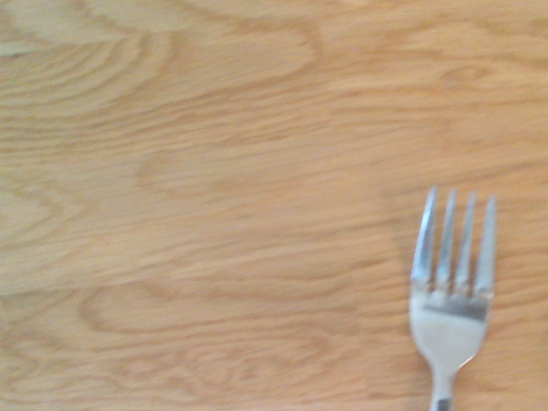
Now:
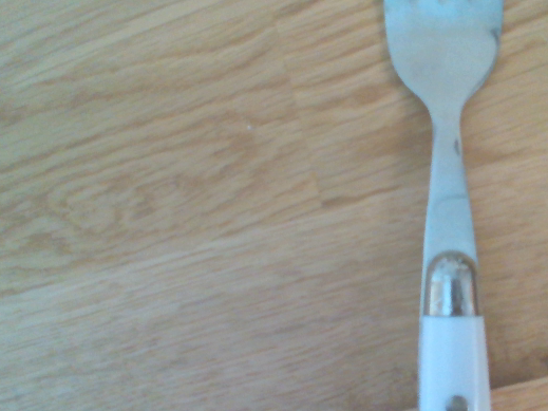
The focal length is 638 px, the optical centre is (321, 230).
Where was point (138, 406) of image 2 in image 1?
out of view
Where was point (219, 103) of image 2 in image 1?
[308, 313]
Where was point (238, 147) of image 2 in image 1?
[316, 346]
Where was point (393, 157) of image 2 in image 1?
[420, 374]
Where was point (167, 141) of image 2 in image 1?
[270, 332]
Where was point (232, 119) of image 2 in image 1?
[315, 326]
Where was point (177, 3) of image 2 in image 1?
[290, 241]
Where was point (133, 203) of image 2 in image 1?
[241, 370]
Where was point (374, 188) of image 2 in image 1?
[404, 392]
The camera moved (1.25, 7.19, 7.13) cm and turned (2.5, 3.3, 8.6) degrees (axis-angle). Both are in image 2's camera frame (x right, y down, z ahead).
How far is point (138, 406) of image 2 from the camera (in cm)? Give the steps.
Match in image 1: out of view, so can't triangulate
Depth by eye ≈ 15.4 cm
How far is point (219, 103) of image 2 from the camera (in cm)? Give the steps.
Match in image 1: (308, 313)
Lens distortion: small
Corrected for the turn = (308, 313) rotated by (-2.5, -3.3, -8.6) degrees = (286, 345)
Parallax in y = 345 - 103 = 242 px
Pixels from centre = 345 - 230 = 115 px
Depth = (focal length × move down - pixels from centre × move ahead) / parallax = (638 × 7.19 - 115 × 7.13) / 242 = (4587.22 - 819.95) / 242 = 3767.27 / 242 = 15.6 cm
